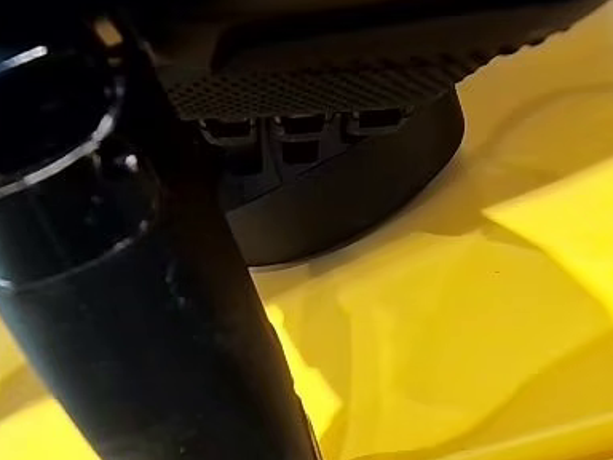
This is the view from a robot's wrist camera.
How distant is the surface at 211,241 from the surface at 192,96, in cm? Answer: ~2.2cm
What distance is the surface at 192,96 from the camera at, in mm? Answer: ~70mm
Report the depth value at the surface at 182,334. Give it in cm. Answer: ~6.2cm
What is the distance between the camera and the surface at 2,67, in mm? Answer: ~50mm
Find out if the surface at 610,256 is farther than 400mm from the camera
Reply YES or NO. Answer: NO
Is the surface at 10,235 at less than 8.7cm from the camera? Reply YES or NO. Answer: YES
